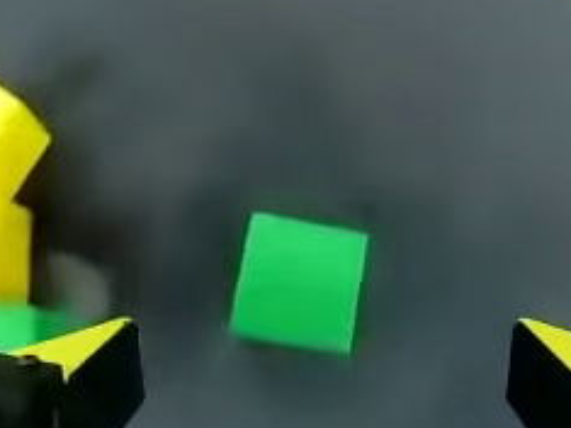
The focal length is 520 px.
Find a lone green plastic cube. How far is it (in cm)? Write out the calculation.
Pixel: (300, 285)
Edges: (289, 345), (311, 223)
Apparent span = sqrt((311 - 289)**2 + (345 - 223)**2) = 124 px
True span ~ 2.9 cm
Distance = focal length * true span / apparent span = 520 * 2.9 / 124 = 12.2 cm
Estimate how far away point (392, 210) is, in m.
0.16
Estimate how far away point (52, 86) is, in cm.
15.1
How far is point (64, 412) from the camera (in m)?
0.07
